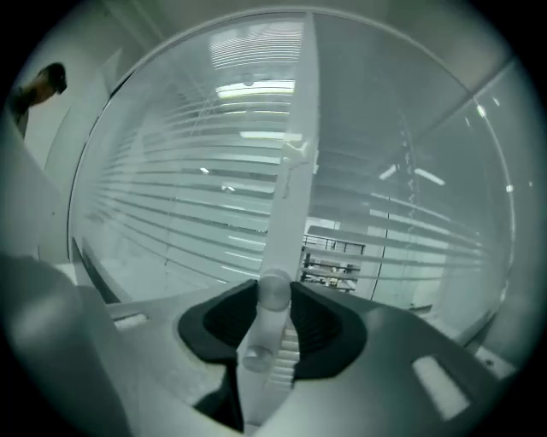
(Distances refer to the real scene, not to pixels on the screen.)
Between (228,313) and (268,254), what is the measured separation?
0.055 m

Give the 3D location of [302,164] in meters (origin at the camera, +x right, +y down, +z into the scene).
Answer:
(0.023, -0.045, 0.103)

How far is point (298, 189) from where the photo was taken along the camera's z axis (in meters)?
0.102

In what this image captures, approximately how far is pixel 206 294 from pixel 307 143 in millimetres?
142

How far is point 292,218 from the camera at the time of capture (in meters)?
0.101

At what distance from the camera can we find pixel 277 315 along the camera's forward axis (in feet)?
0.345

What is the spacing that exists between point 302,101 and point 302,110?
0.019 m

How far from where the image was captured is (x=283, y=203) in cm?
10.2

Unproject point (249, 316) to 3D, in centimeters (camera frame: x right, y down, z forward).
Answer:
(-2.2, 8.5, 9.4)

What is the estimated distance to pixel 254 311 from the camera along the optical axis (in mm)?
100

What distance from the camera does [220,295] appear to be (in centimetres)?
7.0

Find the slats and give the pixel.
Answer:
[188, 195]

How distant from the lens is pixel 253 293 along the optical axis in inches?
3.88

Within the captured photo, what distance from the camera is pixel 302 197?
102 millimetres
